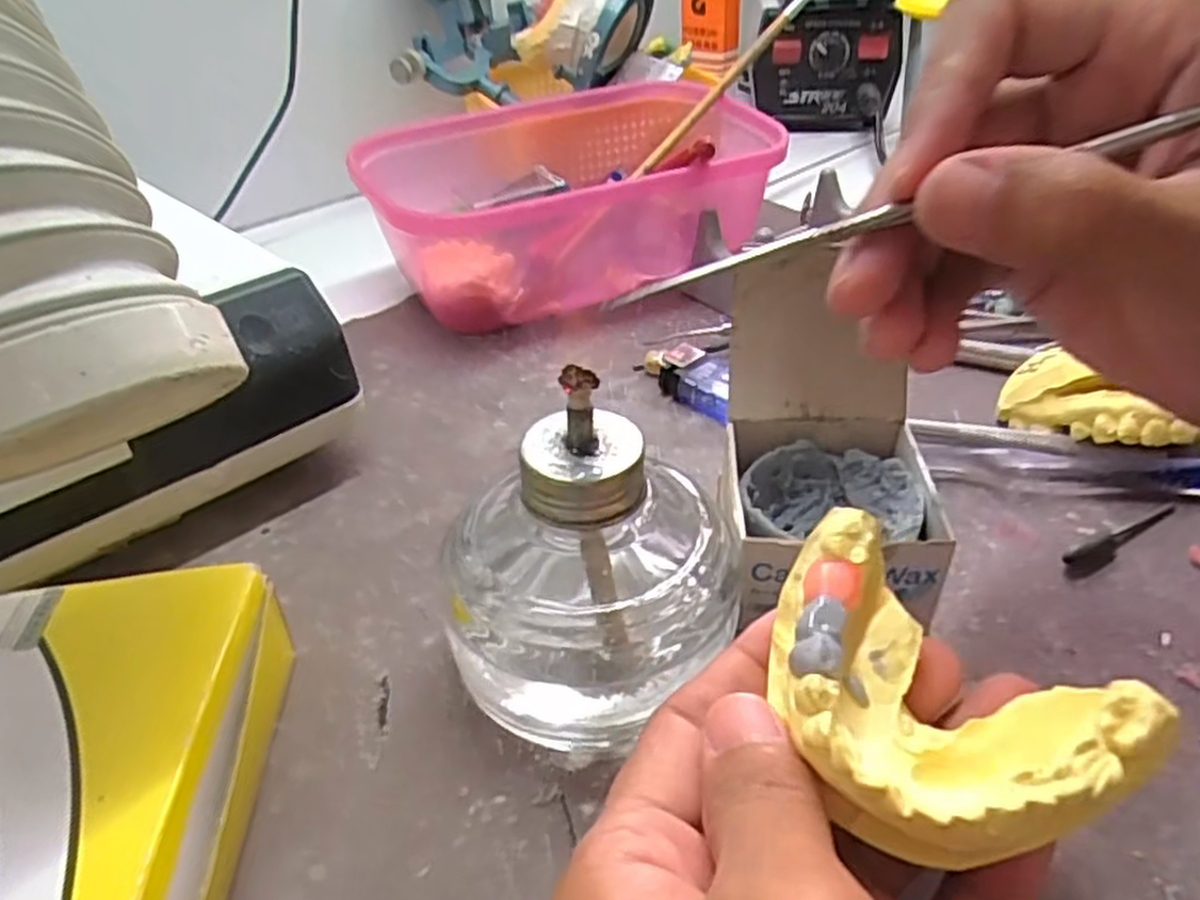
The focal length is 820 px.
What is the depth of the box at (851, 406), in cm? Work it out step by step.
Endpoints: (826, 245), (905, 607)
True size ~ 10.3 cm
Size in pixels = sqrt((905 - 826)**2 + (607 - 245)**2) = 371 px
Distance from the camera = focal length * true size / size in pixels = 820 * 10.3 / 371 = 22.8 cm
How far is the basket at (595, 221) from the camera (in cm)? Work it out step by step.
Endpoints: (386, 243), (788, 150)
True size ~ 20.4 cm
Size in pixels = sqrt((788 - 386)**2 + (243 - 150)**2) = 413 px
Distance from the camera = focal length * true size / size in pixels = 820 * 20.4 / 413 = 40.5 cm
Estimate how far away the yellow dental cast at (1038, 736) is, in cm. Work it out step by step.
Endpoints: (788, 571), (1142, 786)
True size ~ 7.1 cm
Size in pixels = sqrt((1142 - 788)**2 + (786 - 571)**2) = 414 px
Distance from the camera = focal length * true size / size in pixels = 820 * 7.1 / 414 = 14.1 cm
